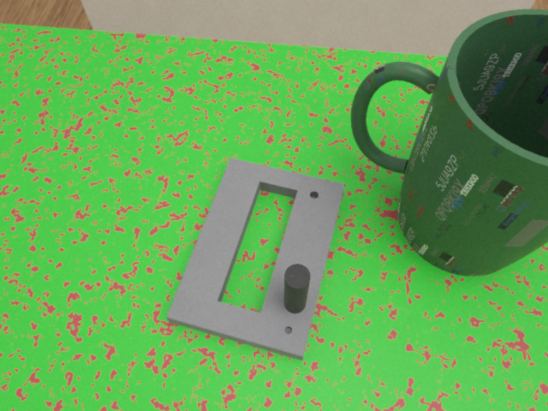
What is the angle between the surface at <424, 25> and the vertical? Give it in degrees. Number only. 0
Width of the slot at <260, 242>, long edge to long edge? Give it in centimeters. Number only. 3
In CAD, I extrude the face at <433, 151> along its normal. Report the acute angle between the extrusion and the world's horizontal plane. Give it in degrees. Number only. 1
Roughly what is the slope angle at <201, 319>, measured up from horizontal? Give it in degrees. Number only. 0
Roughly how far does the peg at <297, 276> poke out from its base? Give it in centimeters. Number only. 4
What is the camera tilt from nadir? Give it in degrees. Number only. 30
